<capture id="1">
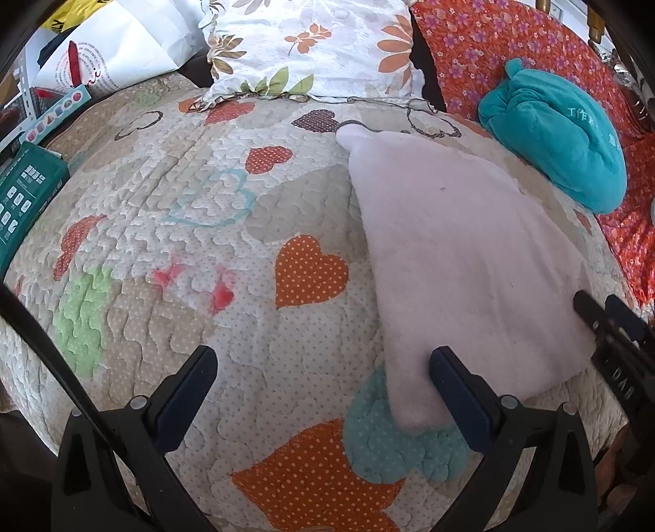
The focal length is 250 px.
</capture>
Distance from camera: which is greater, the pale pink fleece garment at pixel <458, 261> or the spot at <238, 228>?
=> It's the spot at <238, 228>.
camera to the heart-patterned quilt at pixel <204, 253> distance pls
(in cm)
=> 17.9 cm from the camera.
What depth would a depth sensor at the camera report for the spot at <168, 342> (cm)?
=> Around 13.5 cm.
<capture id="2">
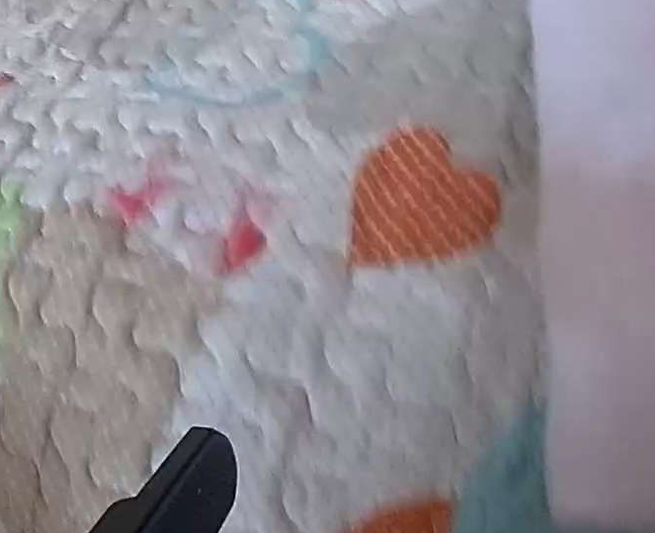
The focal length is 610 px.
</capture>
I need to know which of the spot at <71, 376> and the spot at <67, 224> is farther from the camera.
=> The spot at <67, 224> is the farther one.
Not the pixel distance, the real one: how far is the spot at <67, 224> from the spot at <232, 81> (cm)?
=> Approximately 9.4 cm.
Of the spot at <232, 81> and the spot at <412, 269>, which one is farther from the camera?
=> The spot at <232, 81>, I'd say.
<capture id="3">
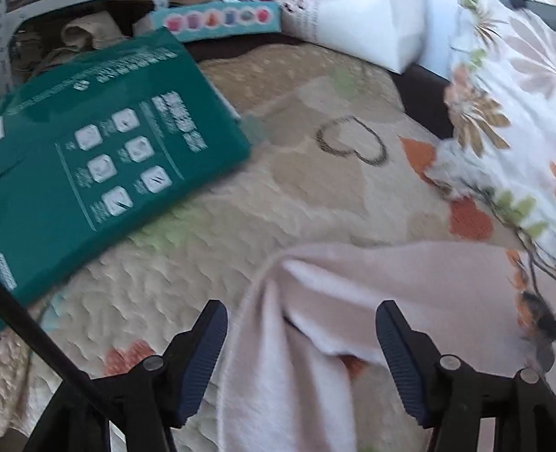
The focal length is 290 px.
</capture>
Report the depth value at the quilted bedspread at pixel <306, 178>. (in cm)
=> That's 30.7 cm.
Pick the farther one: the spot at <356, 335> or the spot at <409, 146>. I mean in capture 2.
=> That's the spot at <409, 146>.
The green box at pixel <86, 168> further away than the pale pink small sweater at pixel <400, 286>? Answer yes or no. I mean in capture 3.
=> no
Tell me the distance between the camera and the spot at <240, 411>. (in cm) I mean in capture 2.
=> Approximately 17.5 cm.
